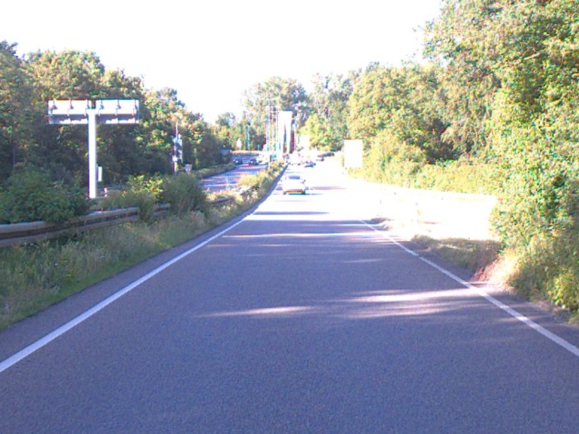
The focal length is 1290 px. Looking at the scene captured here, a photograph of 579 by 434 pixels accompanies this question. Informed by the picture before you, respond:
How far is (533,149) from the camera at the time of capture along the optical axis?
3606cm

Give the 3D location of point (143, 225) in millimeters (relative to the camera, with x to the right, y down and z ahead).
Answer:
(-3421, 177, 30198)

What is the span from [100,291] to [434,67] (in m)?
14.4

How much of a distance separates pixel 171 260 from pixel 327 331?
480 inches

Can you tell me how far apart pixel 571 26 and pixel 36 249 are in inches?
595

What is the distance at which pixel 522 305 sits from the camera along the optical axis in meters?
16.8

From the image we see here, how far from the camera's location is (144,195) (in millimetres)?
32357

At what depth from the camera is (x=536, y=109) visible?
35.9 meters

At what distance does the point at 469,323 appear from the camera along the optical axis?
14725 mm

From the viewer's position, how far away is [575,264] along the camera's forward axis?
14.8 meters

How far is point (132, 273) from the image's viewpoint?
2173 cm

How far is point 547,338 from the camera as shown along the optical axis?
13367 mm

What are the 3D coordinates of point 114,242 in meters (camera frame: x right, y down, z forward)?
(-3.34, 0.47, 24.71)

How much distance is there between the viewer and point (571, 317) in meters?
14.9

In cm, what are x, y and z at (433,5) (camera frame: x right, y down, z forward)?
(324, -454, 2883)

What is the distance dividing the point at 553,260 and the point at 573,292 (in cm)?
224

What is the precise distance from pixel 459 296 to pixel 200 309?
4327 mm
